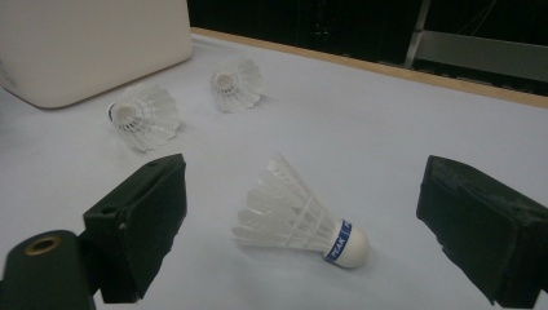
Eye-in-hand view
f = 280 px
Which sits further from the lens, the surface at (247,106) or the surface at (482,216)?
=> The surface at (247,106)
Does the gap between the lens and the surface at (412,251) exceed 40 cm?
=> No
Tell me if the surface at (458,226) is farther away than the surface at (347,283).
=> No
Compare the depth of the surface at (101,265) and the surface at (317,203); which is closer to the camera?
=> The surface at (101,265)
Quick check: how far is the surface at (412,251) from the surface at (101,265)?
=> 18 cm
